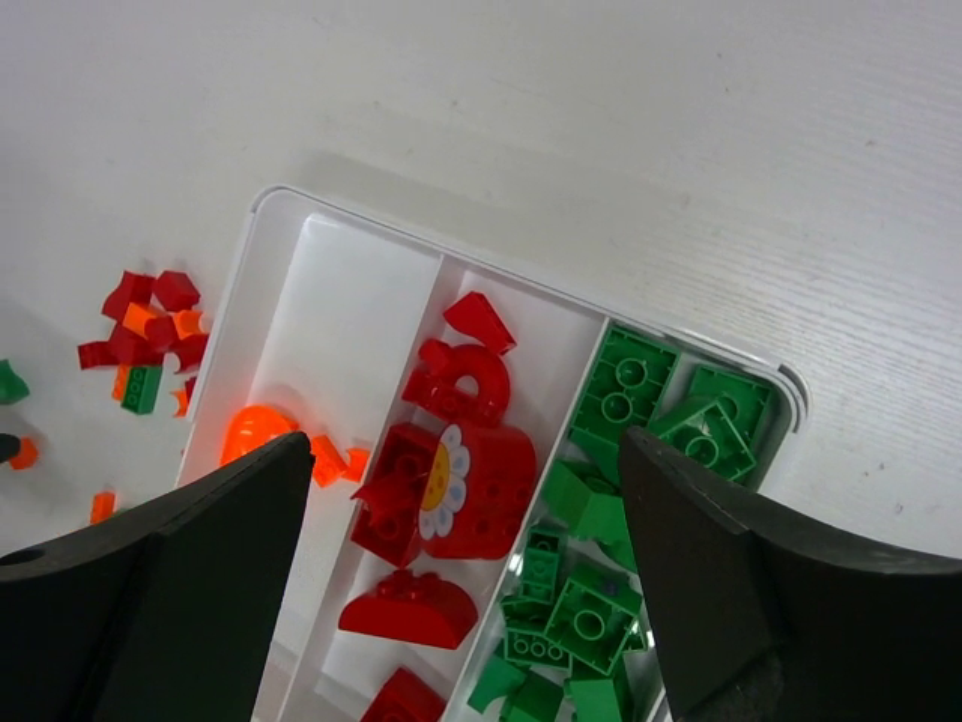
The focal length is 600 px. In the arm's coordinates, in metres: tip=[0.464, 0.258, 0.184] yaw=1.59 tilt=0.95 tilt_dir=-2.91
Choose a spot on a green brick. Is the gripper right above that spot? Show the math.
Green brick: at (696, 427)
Where the gripper would land: (562, 418)
Offset right in the image ~ 0.059 m
Offset up in the image ~ -0.003 m
Image right, in the arm's axes = (cos(yaw), sin(yaw)) = (cos(1.59), sin(1.59)) = (-0.019, 1.000)
Image up, in the arm's axes = (-sin(yaw), cos(yaw)) = (-1.000, -0.019)
Move = offset right * image right + offset up * image up = 0.059 * (-0.019, 1.000) + (-0.003) * (-1.000, -0.019) = (0.002, 0.059) m
New position = tip + move = (0.464, 0.258) + (0.002, 0.059) = (0.466, 0.317) m
Distance to move = sqrt(0.002**2 + 0.059**2) = 0.059 m
Lined up (within 0.02 m)? 0.059 >= 0.02, so no
